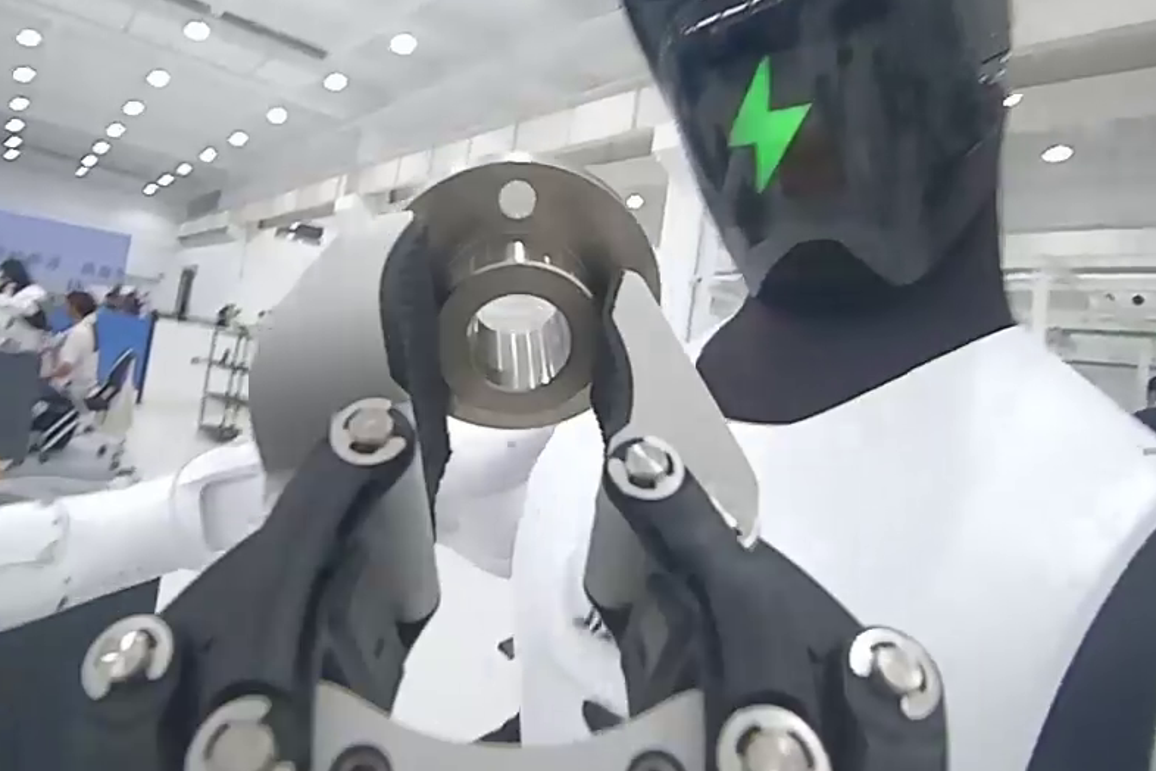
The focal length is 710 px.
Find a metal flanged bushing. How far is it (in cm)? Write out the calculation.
Pixel: (502, 355)
Opposite edges: (521, 161), (566, 417)
Apparent size = √((566 - 521)² + (417 - 161)²) = 260 px
Physical size ≈ 5.1 cm
Distance from the camera = focal length · physical size / apparent size = 710 · 5.1 / 260 = 13.9 cm
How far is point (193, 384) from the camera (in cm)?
575.5
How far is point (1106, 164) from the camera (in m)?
6.64
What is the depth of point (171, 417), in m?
5.45
